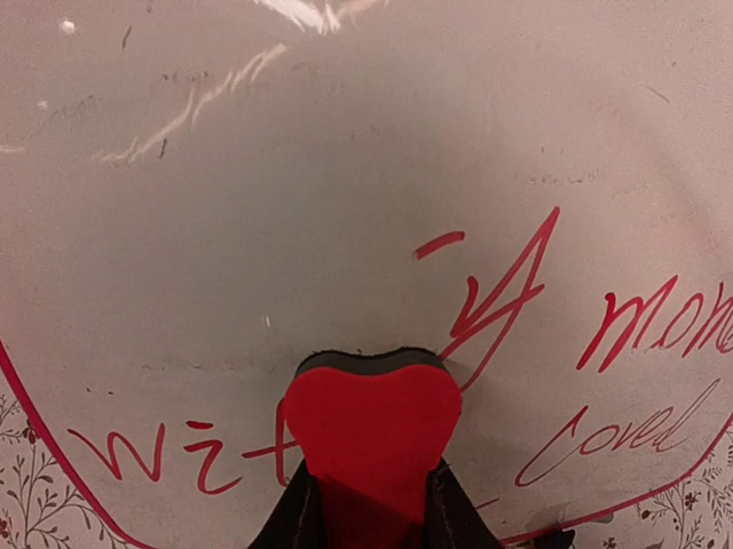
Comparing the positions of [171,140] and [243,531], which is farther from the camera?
[243,531]

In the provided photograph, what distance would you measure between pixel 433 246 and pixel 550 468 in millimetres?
117

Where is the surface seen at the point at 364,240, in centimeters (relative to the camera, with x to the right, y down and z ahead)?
(-0.1, -0.7, 8.3)

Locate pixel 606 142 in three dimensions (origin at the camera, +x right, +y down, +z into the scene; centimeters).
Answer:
(5.6, -3.1, 7.7)

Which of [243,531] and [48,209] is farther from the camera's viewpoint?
[243,531]

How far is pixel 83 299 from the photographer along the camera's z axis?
82 millimetres

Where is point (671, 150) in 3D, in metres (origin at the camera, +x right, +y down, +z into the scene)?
(0.081, -0.033, 0.079)

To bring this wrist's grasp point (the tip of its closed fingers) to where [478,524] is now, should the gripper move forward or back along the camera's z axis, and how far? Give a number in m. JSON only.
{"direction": "back", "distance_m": 0.031}

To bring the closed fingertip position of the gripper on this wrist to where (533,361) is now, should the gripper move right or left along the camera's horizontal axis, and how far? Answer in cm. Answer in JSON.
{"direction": "right", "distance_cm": 4.6}

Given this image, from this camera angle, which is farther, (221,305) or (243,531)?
(243,531)

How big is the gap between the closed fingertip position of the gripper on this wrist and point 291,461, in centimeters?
3.5

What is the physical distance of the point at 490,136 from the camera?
0.075m

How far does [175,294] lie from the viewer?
84mm

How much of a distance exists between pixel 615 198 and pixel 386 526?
0.326 ft

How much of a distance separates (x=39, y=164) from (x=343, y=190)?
7.3cm

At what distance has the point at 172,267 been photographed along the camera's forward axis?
0.266 feet

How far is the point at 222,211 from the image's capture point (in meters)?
0.077

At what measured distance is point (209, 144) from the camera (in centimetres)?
7.0

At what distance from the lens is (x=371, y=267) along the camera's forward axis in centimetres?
8.6

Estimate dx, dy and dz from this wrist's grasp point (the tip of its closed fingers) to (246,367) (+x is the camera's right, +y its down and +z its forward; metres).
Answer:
(-0.033, -0.028, 0.002)

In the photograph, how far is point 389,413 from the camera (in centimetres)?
8.0

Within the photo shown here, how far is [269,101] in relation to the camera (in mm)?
68

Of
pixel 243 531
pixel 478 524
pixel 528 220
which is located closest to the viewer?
pixel 478 524

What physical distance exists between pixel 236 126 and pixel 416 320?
0.196 feet

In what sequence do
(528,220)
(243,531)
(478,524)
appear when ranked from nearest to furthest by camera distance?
(478,524) → (528,220) → (243,531)

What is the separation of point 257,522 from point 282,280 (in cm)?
11.2
